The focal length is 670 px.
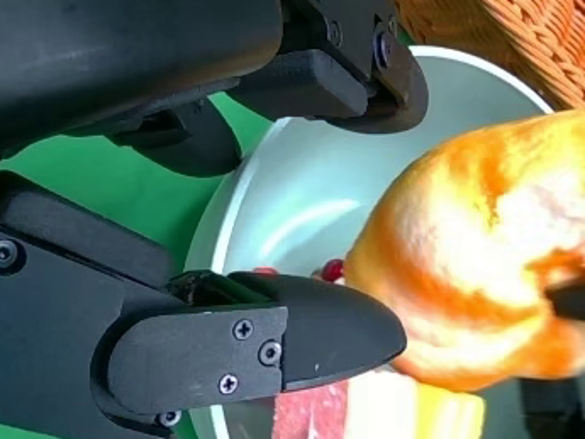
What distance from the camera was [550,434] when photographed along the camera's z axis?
0.809 ft

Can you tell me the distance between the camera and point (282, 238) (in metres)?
0.271

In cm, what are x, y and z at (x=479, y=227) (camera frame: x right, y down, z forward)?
(4.8, 0.2, 17.1)

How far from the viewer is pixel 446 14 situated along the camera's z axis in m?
0.330

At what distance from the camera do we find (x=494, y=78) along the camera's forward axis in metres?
0.266

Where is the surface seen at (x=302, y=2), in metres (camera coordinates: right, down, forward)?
(0.002, -0.041, 0.128)

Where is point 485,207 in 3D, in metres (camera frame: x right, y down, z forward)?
(0.050, -0.003, 0.172)

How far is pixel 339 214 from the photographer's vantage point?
28.7 centimetres

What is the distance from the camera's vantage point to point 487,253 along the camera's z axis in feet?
0.562

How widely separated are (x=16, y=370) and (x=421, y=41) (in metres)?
0.311

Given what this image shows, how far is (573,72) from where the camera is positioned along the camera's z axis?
30.5 cm

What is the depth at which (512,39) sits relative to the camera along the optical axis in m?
0.297

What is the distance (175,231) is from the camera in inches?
11.32
